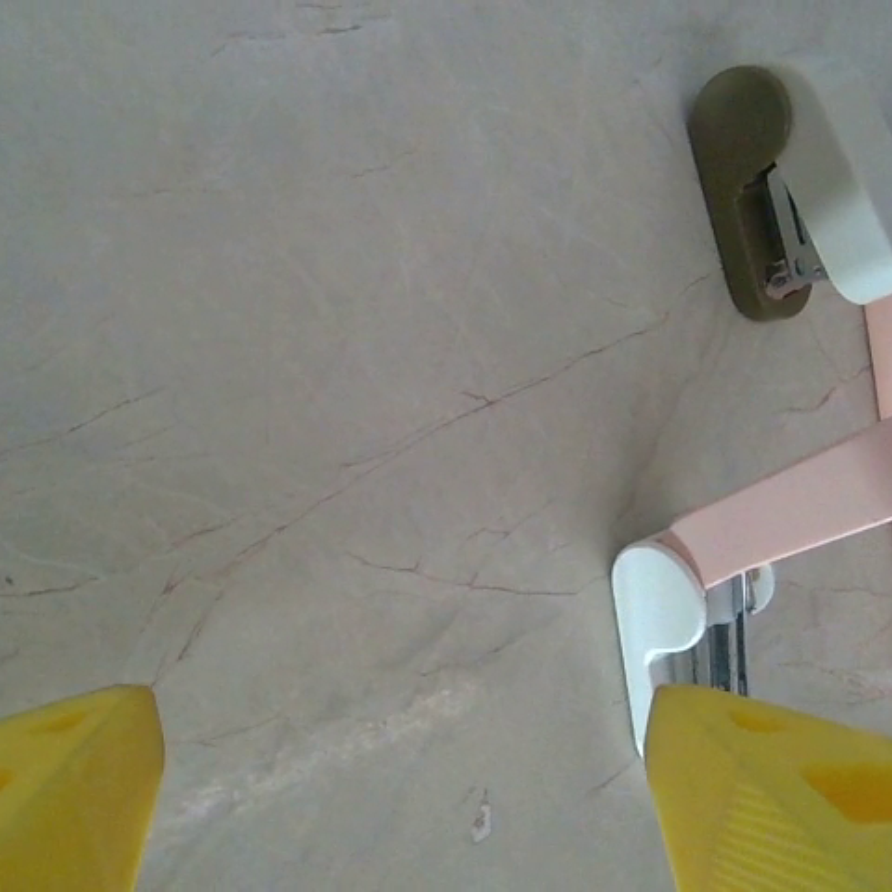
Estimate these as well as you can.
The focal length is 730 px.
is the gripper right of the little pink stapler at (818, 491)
no
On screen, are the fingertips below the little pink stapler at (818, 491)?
yes
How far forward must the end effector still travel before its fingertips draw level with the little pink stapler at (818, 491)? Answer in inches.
~1.7 in
